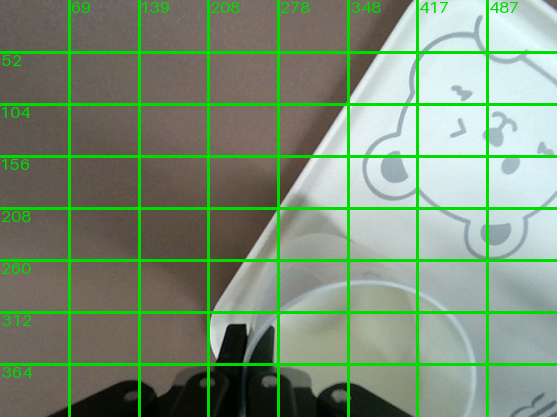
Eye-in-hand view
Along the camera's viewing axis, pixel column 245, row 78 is 193 millimetres out.
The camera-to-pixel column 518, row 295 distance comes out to 222 millimetres.
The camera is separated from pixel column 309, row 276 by 145 millimetres.
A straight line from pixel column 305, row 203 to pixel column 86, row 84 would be 114 millimetres long.
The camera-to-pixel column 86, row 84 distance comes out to 191 millimetres.
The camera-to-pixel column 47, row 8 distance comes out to 183 millimetres.
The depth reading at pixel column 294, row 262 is 179 millimetres.
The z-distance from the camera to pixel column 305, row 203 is 205 millimetres.
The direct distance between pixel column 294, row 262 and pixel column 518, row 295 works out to 128 millimetres.
